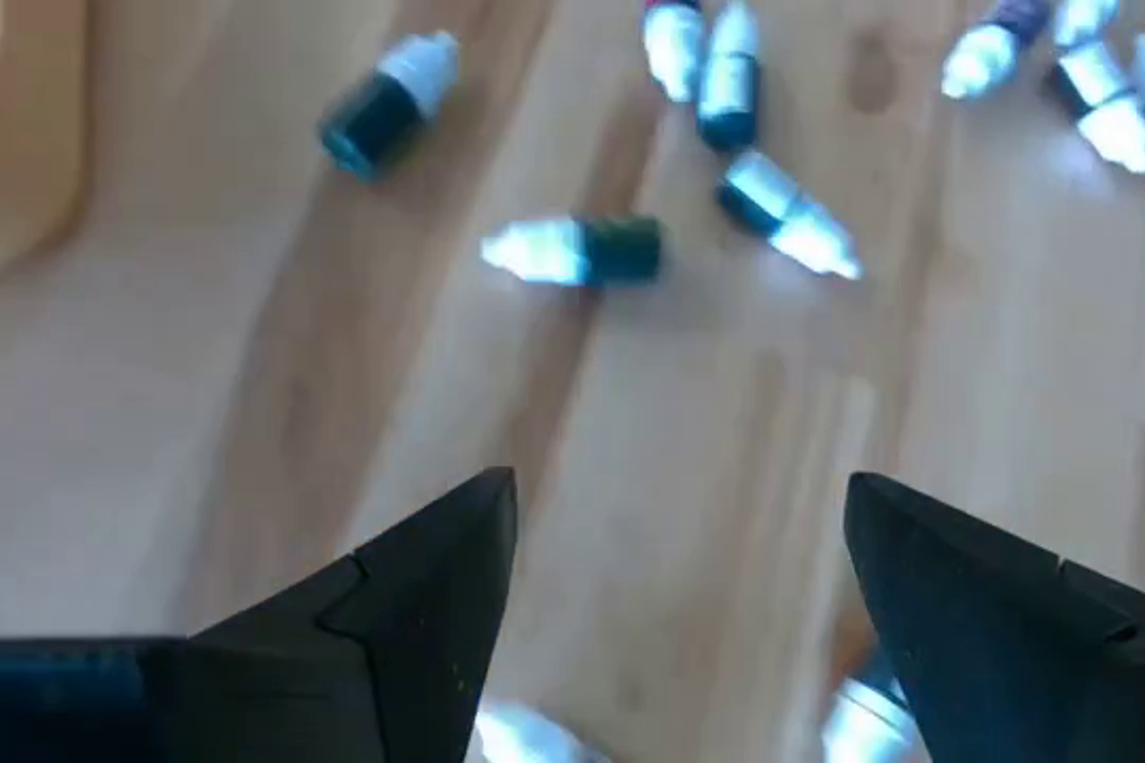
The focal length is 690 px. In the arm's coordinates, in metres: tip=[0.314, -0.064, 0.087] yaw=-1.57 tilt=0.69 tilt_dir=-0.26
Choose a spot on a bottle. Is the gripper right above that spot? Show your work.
Bottle: at (384, 113)
Spot straight below the gripper: (607, 552)
Gap right in the image ≈ -0.067 m
Gap up in the image ≈ 0.112 m
Image right, in the arm's axes = (cos(yaw), sin(yaw)) = (cos(-1.57), sin(-1.57)) = (0.001, -1.000)
Image up, in the arm's axes = (-sin(yaw), cos(yaw)) = (1.000, 0.001)
Move = gap right × image right + gap up × image up = -0.067 × (0.001, -1.000) + 0.112 × (1.000, 0.001) = (0.112, 0.067) m
Goal = tip + move = (0.314, -0.064) + (0.112, 0.067) = (0.426, 0.003) m
Distance to move = √(0.112² + 0.067²) = 0.131 m
Lined up (within 0.02 m)? 0.131 ≥ 0.02, so no
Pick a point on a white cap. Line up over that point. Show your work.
White cap: at (418, 62)
Spot straight below the gripper: (607, 552)
Gap right in the image ≈ -0.060 m
Gap up in the image ≈ 0.129 m
Image right, in the arm's axes = (cos(yaw), sin(yaw)) = (cos(-1.57), sin(-1.57)) = (0.001, -1.000)
Image up, in the arm's axes = (-sin(yaw), cos(yaw)) = (1.000, 0.001)
Move = gap right × image right + gap up × image up = -0.060 × (0.001, -1.000) + 0.129 × (1.000, 0.001) = (0.129, 0.060) m
Goal = tip + move = (0.314, -0.064) + (0.129, 0.060) = (0.443, -0.004) m
Distance to move = √(0.129² + 0.060²) = 0.142 m
Lined up before moving (within 0.02 m)? 0.142 ≥ 0.02, so no
